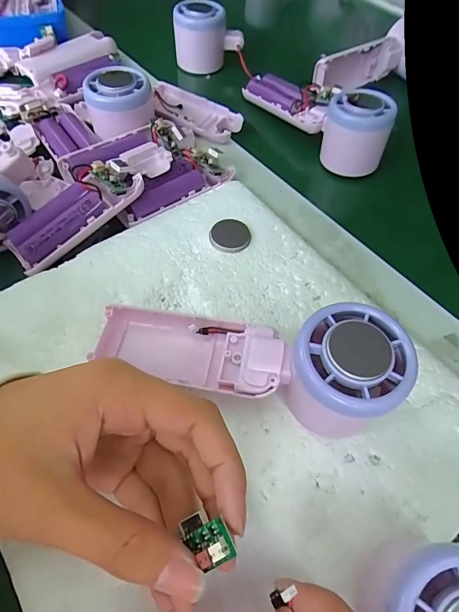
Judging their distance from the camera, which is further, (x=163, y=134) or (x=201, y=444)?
(x=163, y=134)

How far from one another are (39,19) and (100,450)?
454mm

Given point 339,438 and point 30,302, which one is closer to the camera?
point 339,438

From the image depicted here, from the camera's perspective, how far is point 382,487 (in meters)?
0.198

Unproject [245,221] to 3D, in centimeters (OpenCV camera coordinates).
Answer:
(1.3, -6.4, 29.0)

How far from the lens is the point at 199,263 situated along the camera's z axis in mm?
272

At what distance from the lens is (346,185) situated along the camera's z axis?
370mm

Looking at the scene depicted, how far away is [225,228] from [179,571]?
0.706 ft

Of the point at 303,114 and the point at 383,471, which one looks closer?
the point at 383,471

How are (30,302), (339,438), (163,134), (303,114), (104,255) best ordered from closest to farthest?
1. (339,438)
2. (30,302)
3. (104,255)
4. (163,134)
5. (303,114)

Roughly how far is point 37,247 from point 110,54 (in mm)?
273

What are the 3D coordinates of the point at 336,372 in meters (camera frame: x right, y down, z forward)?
(0.048, 0.030, 0.173)

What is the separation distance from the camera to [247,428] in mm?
210

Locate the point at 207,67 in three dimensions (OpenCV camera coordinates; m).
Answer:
(-0.025, -0.280, 0.449)

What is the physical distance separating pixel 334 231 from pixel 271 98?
16.4cm

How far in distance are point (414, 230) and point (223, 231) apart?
0.406 metres

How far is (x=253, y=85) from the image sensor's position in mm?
395

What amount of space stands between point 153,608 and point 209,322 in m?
0.136

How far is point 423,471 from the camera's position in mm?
202

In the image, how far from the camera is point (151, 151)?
0.310 meters

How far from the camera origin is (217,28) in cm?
40.8

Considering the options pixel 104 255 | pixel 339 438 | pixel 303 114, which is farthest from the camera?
pixel 303 114

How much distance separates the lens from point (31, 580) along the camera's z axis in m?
0.172
